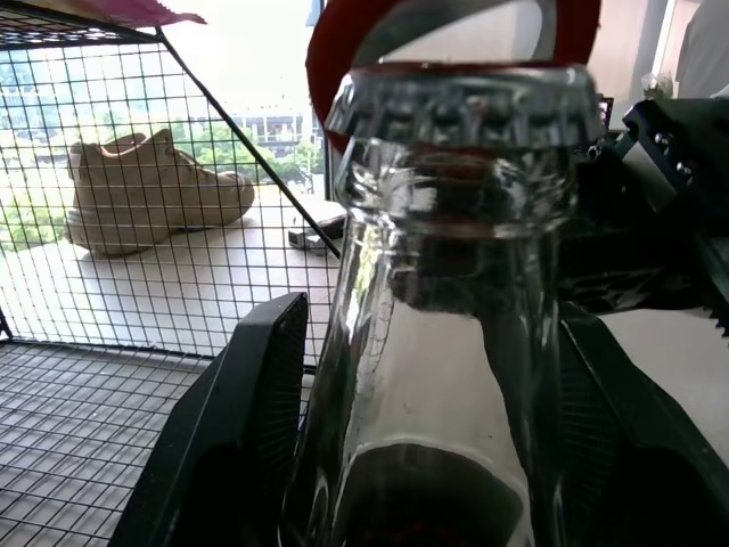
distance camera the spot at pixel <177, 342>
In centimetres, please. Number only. 32.2
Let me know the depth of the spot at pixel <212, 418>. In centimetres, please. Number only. 6.3
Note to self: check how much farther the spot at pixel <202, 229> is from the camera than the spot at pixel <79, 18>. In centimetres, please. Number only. 40.0
